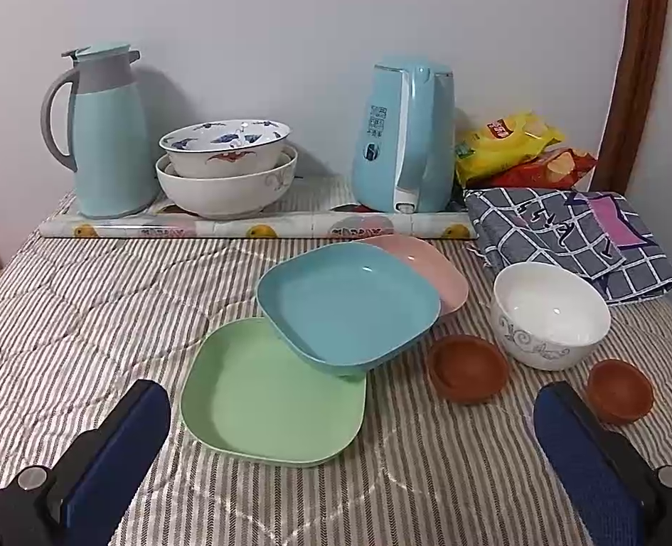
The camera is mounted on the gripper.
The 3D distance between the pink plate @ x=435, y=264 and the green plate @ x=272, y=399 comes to 242 mm.
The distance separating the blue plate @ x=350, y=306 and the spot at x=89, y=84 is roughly 448 mm.
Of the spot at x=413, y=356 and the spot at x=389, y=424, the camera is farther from the spot at x=413, y=356.
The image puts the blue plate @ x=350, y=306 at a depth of 401 mm.
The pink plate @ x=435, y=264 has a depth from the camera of 486 mm.
